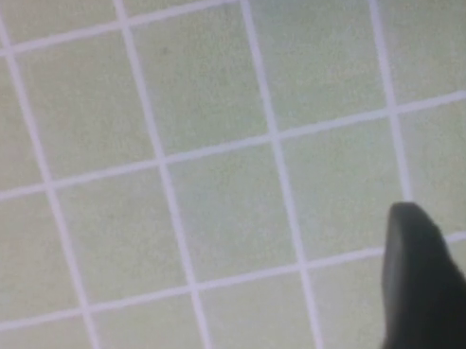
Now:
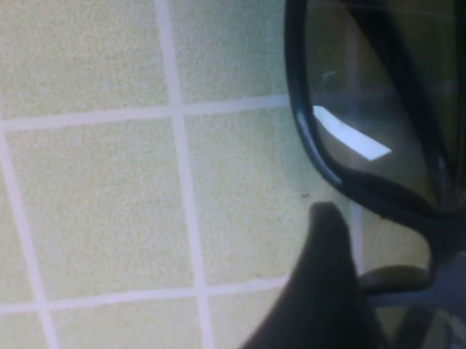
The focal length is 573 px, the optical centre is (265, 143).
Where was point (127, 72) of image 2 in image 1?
[358, 88]
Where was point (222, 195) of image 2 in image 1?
[427, 168]
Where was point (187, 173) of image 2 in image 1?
[401, 154]
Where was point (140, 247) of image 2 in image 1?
[370, 213]
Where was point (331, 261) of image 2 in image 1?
on the gripper
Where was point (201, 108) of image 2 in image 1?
[409, 106]
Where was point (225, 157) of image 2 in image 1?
[428, 139]
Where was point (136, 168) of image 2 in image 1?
[366, 155]
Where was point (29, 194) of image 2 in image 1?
[294, 181]
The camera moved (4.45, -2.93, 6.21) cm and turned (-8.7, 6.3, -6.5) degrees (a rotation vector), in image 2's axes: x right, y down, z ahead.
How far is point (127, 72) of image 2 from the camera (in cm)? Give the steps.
Same point in image 1: (358, 88)
Lens distortion: small
Corrected for the turn = (358, 88) rotated by (8.7, -6.3, 6.5) degrees = (306, 7)
Shift in x = 306 - 127 = 179 px
Pixels from centre = 306 - 265 = 41 px
Depth = (focal length × move right - pixels from centre × move ahead) / shift = (573 × 4.45 - 41 × 6.21) / 179 = (2549.85 - 254.61) / 179 = 2295.24 / 179 = 12.8 cm
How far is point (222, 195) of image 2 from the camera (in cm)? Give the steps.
Same point in image 1: (427, 168)
Lens distortion: small
Corrected for the turn = (427, 168) rotated by (8.7, -6.3, 6.5) degrees = (362, 96)
Shift in x = 362 - 222 = 140 px
Pixels from centre = 362 - 265 = 97 px
Depth = (focal length × move right - pixels from centre × move ahead) / shift = (573 × 4.45 - 97 × 6.21) / 140 = (2549.85 - 602.37) / 140 = 1947.48 / 140 = 13.9 cm
